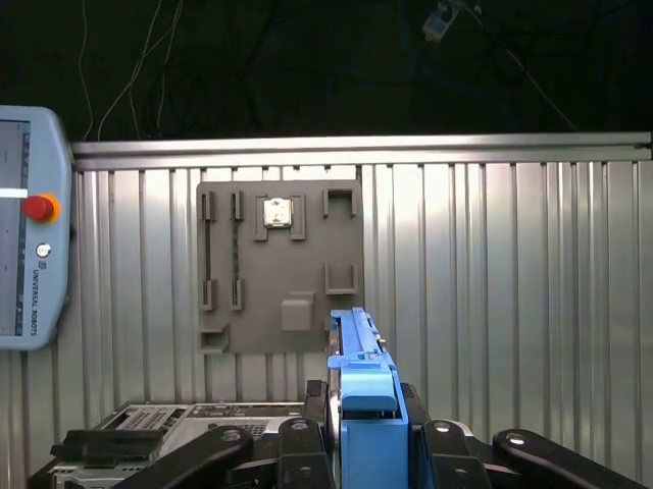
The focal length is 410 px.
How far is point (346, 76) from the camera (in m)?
1.34
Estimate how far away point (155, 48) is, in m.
1.34
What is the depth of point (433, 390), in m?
0.52
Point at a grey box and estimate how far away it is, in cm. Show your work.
Position in the image: (272, 279)
Edge pixels: (280, 183), (281, 352)
Size in pixels = √((281 - 280)² + (352 - 183)²) = 169 px
Real size ≈ 21.4 cm
Depth = focal length × real size / size in pixels = 410 × 21.4 / 169 = 51.9 cm
